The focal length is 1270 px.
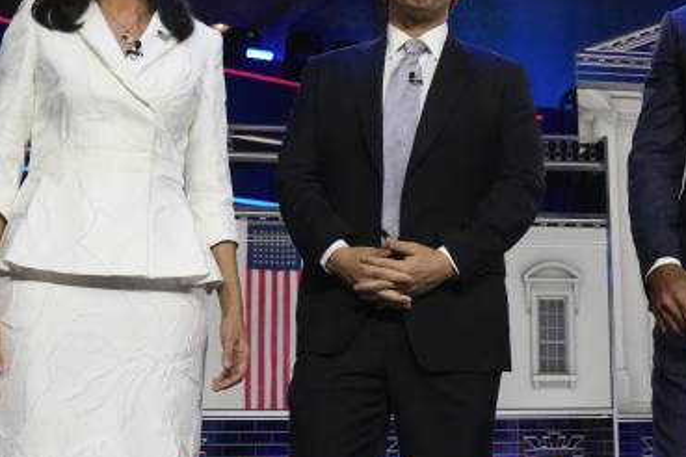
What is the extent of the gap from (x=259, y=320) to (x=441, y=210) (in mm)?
4048

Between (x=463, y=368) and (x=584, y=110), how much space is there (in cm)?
543

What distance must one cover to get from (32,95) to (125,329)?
506mm

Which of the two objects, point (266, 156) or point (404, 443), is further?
point (266, 156)

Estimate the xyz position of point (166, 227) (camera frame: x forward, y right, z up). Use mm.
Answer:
(2398, -335, 2)

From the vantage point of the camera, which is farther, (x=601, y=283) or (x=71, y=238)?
(x=601, y=283)

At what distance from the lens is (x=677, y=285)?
263cm

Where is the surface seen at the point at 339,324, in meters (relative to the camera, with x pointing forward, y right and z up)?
(2.61, -0.01, -0.20)

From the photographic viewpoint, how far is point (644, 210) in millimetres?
2792

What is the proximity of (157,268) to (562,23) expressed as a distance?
1308 centimetres

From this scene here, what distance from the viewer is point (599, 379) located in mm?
7130

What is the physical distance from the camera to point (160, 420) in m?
2.36

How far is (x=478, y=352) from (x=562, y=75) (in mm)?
12658

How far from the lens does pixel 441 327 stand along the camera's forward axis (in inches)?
101

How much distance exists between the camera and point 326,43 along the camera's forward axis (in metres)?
15.1

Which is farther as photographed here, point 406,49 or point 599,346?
point 599,346

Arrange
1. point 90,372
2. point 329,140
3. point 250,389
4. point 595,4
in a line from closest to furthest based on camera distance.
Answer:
point 90,372 < point 329,140 < point 250,389 < point 595,4

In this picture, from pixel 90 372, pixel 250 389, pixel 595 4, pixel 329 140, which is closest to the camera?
pixel 90 372

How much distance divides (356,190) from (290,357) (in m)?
4.03

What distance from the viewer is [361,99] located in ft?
9.09

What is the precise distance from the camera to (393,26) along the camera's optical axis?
285 centimetres

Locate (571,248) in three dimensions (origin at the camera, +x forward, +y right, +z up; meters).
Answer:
(7.19, 1.27, -0.11)

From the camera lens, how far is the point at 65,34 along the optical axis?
96.2 inches
